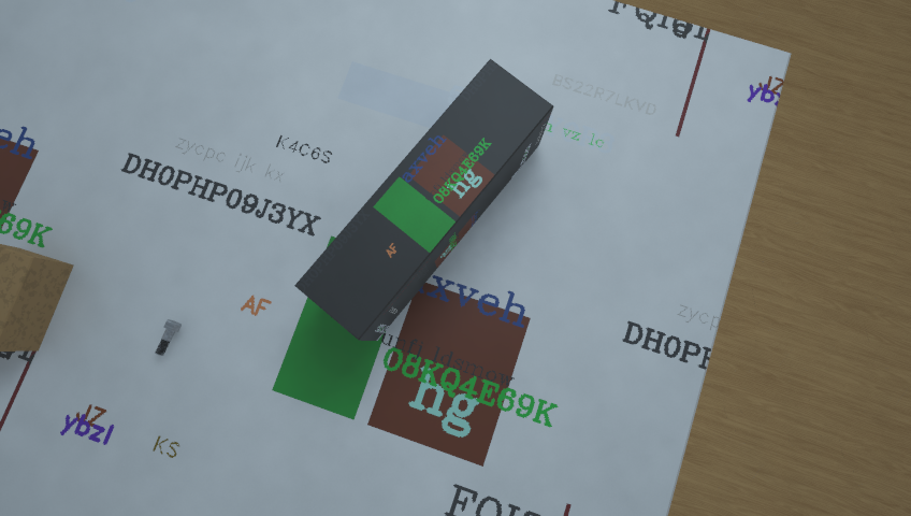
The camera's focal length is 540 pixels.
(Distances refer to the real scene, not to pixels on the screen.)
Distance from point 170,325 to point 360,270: 15 centimetres
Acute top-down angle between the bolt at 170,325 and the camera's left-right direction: 68 deg
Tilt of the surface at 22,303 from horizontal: 90 deg
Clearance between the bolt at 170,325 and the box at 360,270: 10 centimetres
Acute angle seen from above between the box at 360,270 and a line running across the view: 51 deg
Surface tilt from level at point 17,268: 0 deg
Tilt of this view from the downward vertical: 9 deg
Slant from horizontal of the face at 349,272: 0 deg
